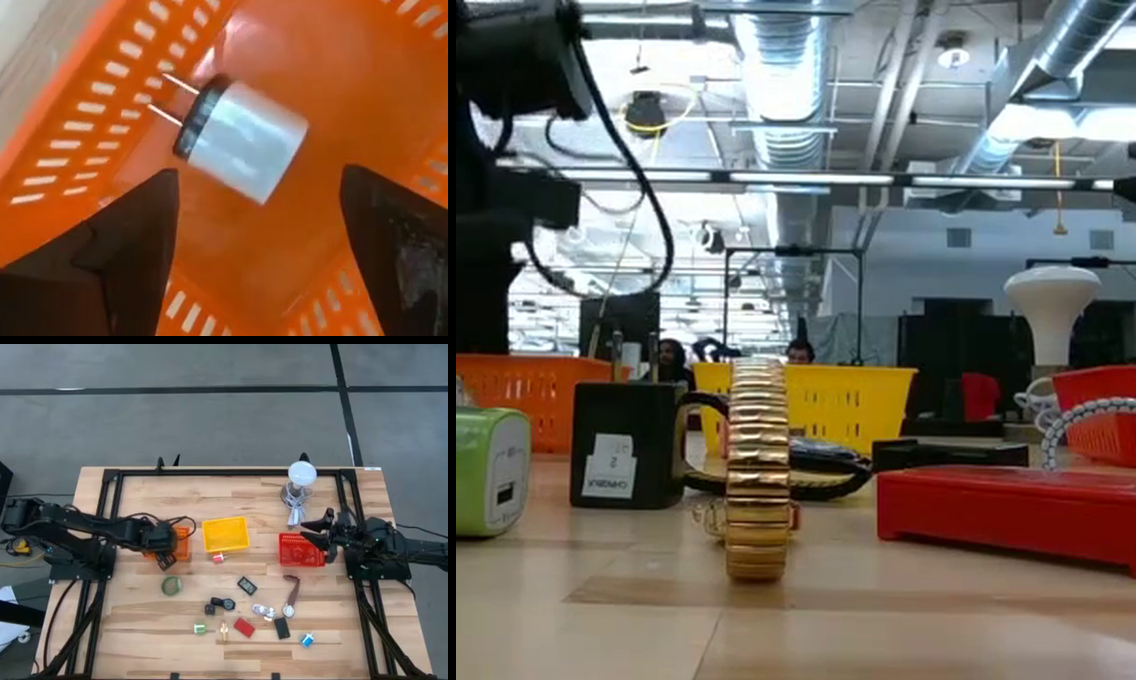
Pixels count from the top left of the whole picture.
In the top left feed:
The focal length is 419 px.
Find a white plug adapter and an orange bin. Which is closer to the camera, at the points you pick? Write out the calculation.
White plug adapter: pixel (243, 135), depth ≈ 12.6 cm
Orange bin: pixel (398, 71), depth ≈ 15.0 cm
Compare the depths: 12.6 < 15.0
Answer: white plug adapter
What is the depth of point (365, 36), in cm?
15.1
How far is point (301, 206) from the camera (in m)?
0.15
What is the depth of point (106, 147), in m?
0.15
